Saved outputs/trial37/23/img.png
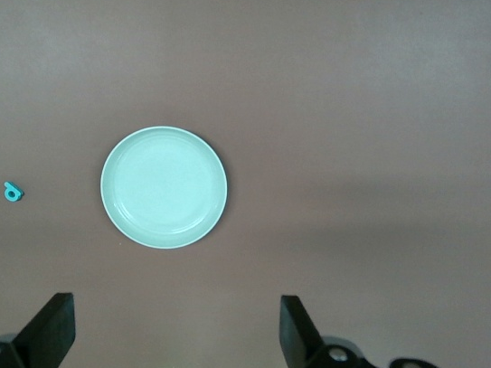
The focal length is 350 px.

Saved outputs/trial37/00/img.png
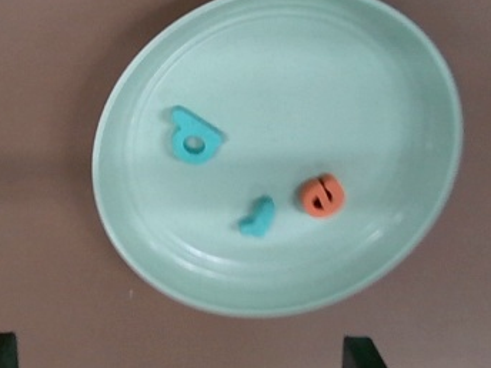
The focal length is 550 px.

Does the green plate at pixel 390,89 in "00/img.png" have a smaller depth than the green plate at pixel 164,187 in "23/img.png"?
yep
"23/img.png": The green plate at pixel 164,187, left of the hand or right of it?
left
